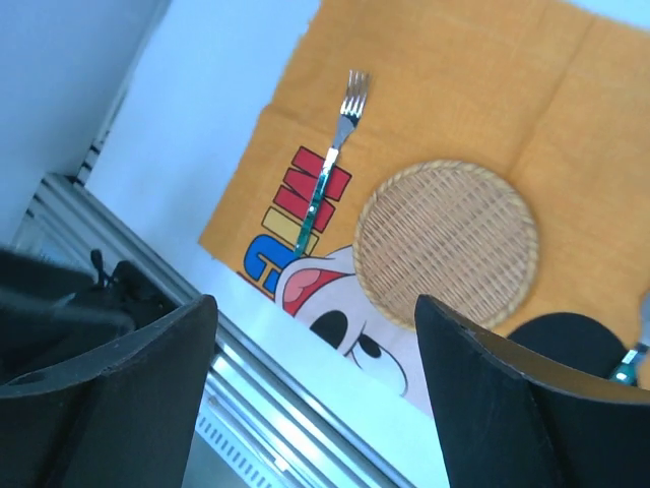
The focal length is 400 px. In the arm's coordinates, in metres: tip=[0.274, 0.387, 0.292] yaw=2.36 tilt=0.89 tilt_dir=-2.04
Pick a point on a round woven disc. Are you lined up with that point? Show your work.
Round woven disc: pixel (448, 233)
Where the gripper would land, going straight down: (413, 256)
Gap right in the picture ≈ 0.035 m
Gap up in the picture ≈ 0.025 m
Picture right, in the arm's axes = (cos(yaw), sin(yaw)) = (cos(2.36), sin(2.36)) = (-0.710, 0.704)
Picture up, in the arm's axes = (-sin(yaw), cos(yaw)) = (-0.704, -0.710)
Move = gap right × picture right + gap up × picture up = 0.035 × (-0.710, 0.704) + 0.025 × (-0.704, -0.710) = (-0.042, 0.007) m
Target = tip + move = (0.274, 0.387) + (-0.042, 0.007) = (0.232, 0.394) m
Distance to move = √((-0.042)² + 0.007²) = 0.043 m
Lined up (within 0.02 m)? 0.043 ≥ 0.02, so no
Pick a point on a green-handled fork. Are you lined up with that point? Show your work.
Green-handled fork: pixel (352, 104)
Where the gripper would land, going straight down: (413, 256)
Gap right in the picture ≈ -0.069 m
Gap up in the picture ≈ 0.167 m
Picture right, in the arm's axes = (cos(yaw), sin(yaw)) = (cos(2.36), sin(2.36)) = (-0.710, 0.704)
Picture up, in the arm's axes = (-sin(yaw), cos(yaw)) = (-0.704, -0.710)
Move = gap right × picture right + gap up × picture up = -0.069 × (-0.710, 0.704) + 0.167 × (-0.704, -0.710) = (-0.069, -0.167) m
Target = tip + move = (0.274, 0.387) + (-0.069, -0.167) = (0.205, 0.220) m
Distance to move = √((-0.069)² + (-0.167)²) = 0.181 m
Lined up (within 0.02 m)? 0.181 ≥ 0.02, so no
